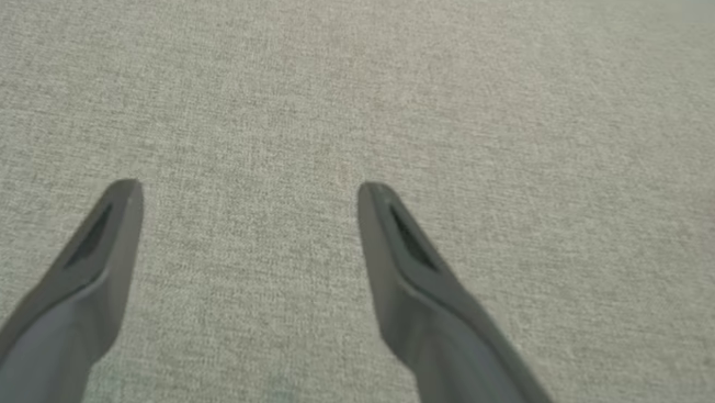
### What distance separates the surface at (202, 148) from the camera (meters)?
0.189 meters

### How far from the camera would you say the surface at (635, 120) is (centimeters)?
28.3 centimeters

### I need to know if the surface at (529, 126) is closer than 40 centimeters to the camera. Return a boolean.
True

